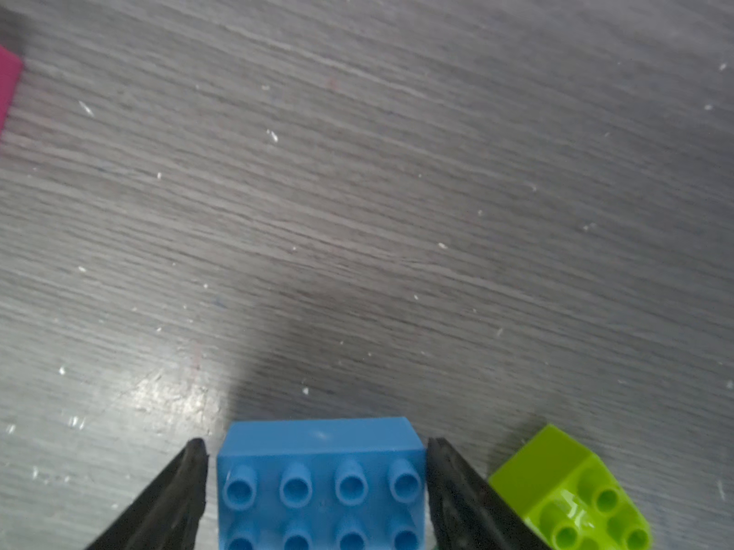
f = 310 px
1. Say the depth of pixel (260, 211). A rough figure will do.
4 inches
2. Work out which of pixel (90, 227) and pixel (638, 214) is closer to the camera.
pixel (90, 227)
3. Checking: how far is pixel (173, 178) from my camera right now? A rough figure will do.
4 inches
